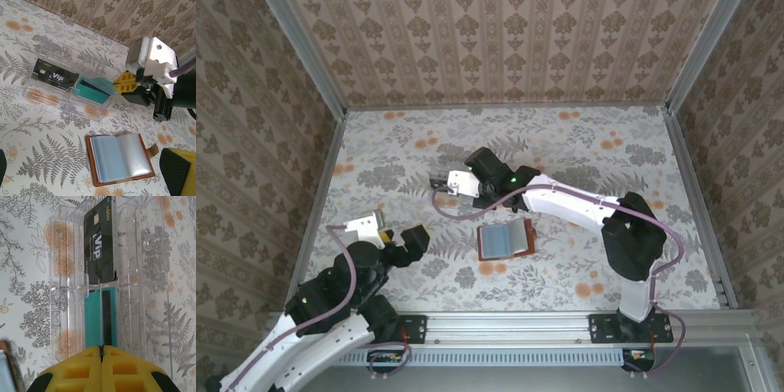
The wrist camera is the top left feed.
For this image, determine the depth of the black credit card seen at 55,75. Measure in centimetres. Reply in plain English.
Estimated at 34.6 cm.
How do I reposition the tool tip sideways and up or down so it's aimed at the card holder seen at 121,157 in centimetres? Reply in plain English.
9.4 cm to the right and 21.1 cm down should do it.
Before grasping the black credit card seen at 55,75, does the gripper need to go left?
yes
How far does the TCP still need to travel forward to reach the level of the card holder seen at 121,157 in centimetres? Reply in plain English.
The card holder seen at 121,157: 20.1 cm.
